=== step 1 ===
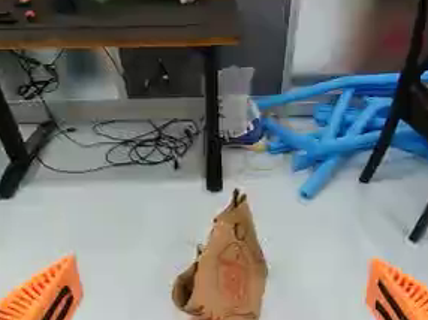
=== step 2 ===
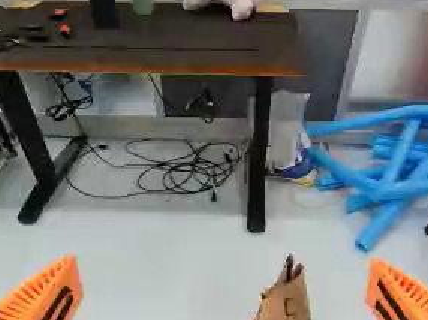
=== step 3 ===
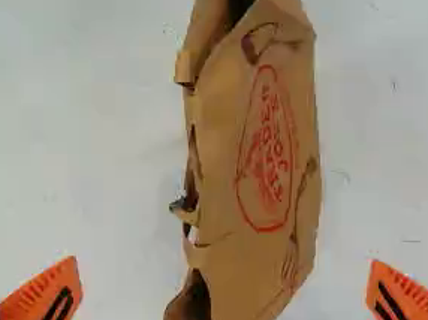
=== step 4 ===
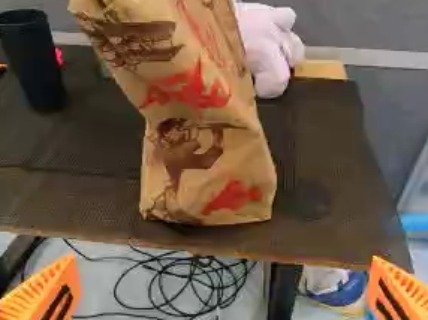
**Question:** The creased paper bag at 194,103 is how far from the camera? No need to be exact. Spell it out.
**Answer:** thirty-seven centimetres

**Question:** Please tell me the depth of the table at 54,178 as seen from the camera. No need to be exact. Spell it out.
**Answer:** fifty-nine centimetres

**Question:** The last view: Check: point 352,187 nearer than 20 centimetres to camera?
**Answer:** no

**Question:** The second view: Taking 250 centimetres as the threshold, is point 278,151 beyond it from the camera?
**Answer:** no

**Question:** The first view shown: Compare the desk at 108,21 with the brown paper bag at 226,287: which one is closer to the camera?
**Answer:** the brown paper bag

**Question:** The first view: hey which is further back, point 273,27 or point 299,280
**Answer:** point 273,27

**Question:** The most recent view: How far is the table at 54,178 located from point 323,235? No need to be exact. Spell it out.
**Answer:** forty-three centimetres

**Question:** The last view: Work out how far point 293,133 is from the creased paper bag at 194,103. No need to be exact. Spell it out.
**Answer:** thirty-five centimetres

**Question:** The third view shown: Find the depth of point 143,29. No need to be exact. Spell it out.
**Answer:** fifty-seven centimetres

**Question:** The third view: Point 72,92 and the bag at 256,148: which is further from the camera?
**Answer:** point 72,92

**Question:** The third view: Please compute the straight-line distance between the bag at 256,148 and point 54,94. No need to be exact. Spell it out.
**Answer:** thirty-nine centimetres

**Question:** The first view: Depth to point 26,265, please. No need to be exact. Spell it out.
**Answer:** one hundred twenty-four centimetres

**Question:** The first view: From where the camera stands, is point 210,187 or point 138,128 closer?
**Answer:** point 210,187

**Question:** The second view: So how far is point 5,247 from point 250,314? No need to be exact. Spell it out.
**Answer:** ninety-three centimetres

